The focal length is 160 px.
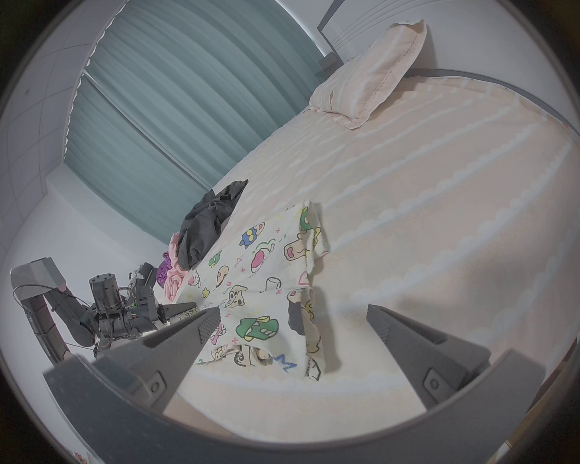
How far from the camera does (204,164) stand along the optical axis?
1.481 meters

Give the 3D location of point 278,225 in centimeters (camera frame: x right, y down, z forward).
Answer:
(-1.7, -1.1, 24.5)

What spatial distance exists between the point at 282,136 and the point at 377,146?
2.293ft

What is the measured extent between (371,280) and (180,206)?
2.292 metres

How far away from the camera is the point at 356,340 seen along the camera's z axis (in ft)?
0.385

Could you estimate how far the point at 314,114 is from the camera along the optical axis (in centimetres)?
65.2

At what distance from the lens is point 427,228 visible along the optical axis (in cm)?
12.8

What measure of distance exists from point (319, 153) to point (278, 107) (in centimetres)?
124.4

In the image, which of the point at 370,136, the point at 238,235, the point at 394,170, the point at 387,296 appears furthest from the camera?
the point at 238,235

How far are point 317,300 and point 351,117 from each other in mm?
464

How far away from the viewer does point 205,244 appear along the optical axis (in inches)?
18.49

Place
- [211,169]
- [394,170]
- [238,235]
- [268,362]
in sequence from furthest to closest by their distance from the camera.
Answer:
[211,169] → [238,235] → [394,170] → [268,362]

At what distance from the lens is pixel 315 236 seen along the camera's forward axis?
0.208m

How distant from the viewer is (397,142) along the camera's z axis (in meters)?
0.217

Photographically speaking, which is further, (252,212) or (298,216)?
(252,212)

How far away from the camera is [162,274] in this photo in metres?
0.605

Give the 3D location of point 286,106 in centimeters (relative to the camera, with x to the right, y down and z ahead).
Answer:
(-2.6, -113.6, 117.2)

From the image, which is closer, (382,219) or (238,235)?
(382,219)

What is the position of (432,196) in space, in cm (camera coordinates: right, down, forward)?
(16.5, -4.2, 13.9)

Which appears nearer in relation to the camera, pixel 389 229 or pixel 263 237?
pixel 389 229

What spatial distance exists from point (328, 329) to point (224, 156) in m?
1.733

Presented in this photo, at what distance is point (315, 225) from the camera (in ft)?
0.722

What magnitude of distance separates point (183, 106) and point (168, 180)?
0.889m
